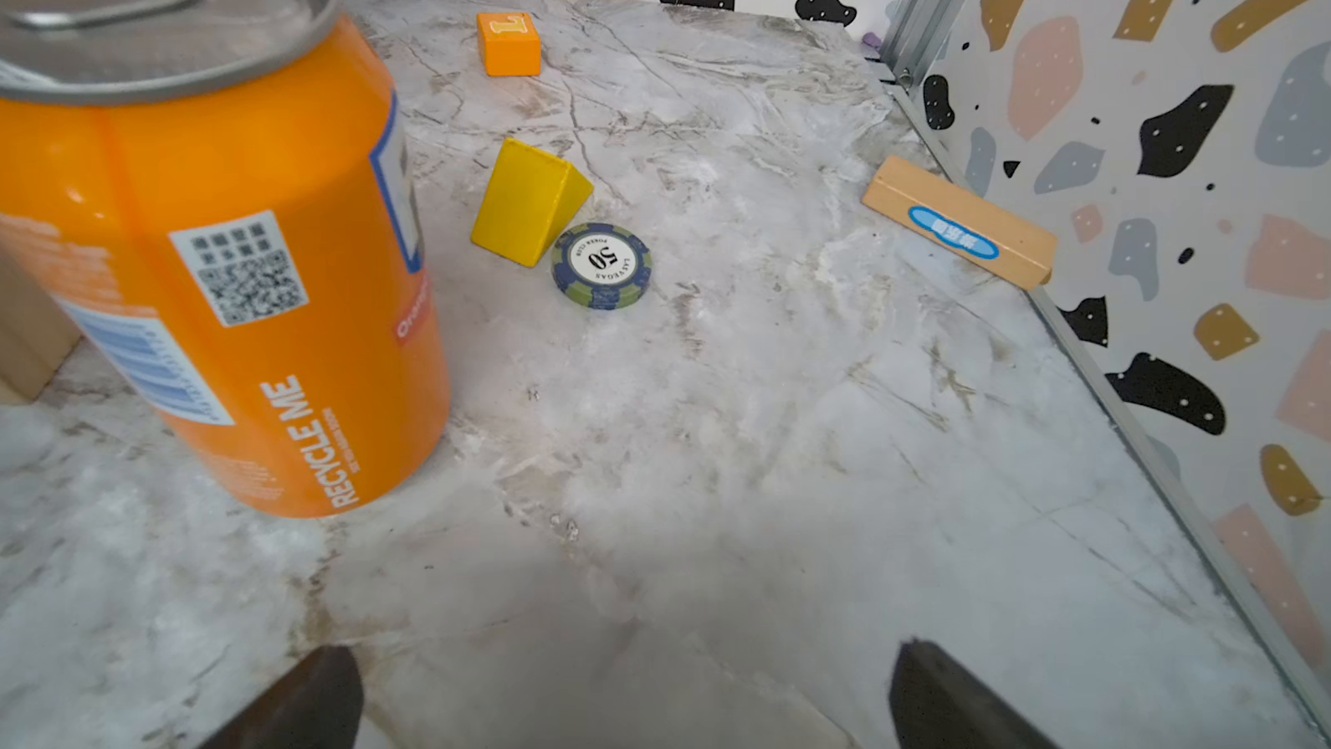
(1) Would a ruler show the chip as wider than 0.07 m?
Solution: no
(2) Give the depth of the chip relative to the camera. Tell me briefly.
Solution: About 0.226 m.
